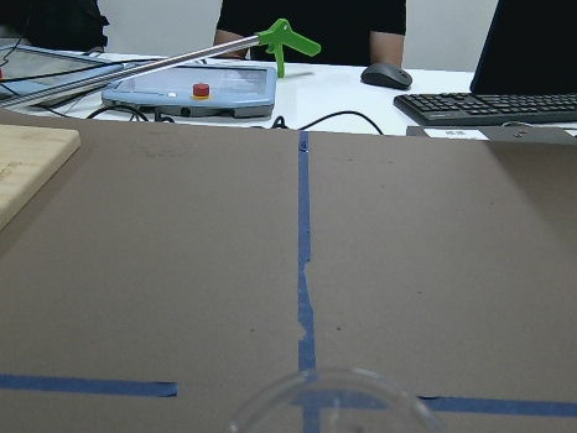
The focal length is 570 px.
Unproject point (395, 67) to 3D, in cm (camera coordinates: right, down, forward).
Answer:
(22.3, -31.1, 118.9)

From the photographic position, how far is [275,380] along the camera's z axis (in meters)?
0.32

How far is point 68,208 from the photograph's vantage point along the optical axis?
47.6cm

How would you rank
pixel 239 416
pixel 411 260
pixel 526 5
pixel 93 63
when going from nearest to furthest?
1. pixel 239 416
2. pixel 411 260
3. pixel 526 5
4. pixel 93 63

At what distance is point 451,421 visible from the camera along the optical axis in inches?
12.10

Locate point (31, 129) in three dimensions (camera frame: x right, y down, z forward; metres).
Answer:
(-0.261, -0.089, 0.574)

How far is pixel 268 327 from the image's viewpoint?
364mm

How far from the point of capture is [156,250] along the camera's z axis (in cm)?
43.1

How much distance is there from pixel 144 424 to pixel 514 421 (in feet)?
0.64

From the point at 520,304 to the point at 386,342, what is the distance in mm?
108

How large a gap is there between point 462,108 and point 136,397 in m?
0.87

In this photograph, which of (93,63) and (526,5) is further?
(93,63)

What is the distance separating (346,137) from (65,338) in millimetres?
400

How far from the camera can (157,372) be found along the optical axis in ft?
1.06

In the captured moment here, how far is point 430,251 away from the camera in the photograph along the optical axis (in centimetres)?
45.2

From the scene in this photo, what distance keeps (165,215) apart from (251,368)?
18.7cm

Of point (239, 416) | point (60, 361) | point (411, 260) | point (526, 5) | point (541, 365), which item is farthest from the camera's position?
point (526, 5)

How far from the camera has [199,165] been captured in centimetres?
56.6

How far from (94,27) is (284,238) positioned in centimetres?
121.3

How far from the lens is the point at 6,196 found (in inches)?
17.83

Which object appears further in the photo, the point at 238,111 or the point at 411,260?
the point at 238,111

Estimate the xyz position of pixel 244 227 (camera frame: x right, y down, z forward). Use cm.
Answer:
(-3.6, 0.9, 46.7)
